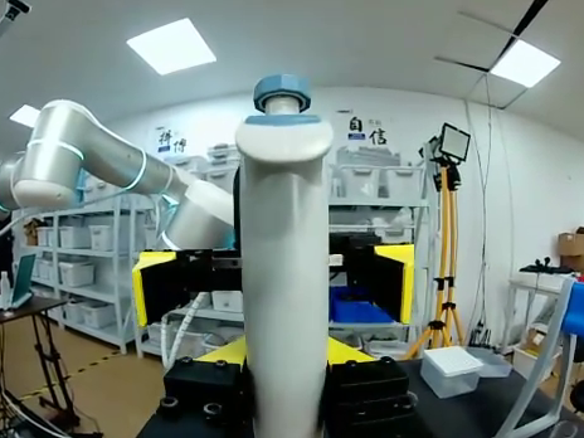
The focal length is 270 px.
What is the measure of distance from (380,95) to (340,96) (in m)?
0.41

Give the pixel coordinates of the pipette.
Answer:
[283, 325]

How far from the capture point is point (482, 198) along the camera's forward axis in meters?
2.12

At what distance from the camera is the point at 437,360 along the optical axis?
448 millimetres

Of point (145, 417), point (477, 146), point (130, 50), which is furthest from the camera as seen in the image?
point (477, 146)

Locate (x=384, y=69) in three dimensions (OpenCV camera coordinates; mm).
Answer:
(847, -1392, 2070)

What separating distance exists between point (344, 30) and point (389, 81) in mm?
824

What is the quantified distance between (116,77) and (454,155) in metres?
3.00

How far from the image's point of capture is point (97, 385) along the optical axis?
4.095 feet

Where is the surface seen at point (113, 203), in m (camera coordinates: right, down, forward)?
(-1.667, -0.183, 2.090)

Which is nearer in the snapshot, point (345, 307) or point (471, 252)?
point (345, 307)

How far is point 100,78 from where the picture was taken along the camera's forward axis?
185.3cm

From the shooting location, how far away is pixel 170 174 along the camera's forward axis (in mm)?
619

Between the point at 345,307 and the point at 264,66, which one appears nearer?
the point at 345,307

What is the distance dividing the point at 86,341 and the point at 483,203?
4267 millimetres

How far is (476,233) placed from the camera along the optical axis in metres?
2.10

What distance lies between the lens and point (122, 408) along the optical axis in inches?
43.21

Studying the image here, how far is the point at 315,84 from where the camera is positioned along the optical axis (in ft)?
7.99
